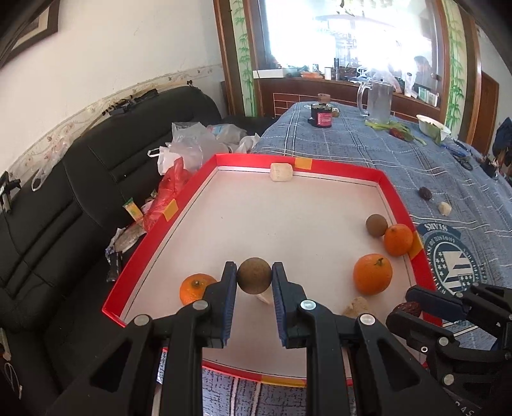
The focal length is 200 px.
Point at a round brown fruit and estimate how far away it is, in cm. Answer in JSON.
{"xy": [254, 279], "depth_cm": 10.8}
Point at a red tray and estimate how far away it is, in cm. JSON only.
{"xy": [389, 192], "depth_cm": 21.7}
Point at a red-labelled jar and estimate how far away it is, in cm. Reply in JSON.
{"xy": [321, 116], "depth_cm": 43.0}
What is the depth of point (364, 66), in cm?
78.6
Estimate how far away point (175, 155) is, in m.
0.675
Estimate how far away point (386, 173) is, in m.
0.281
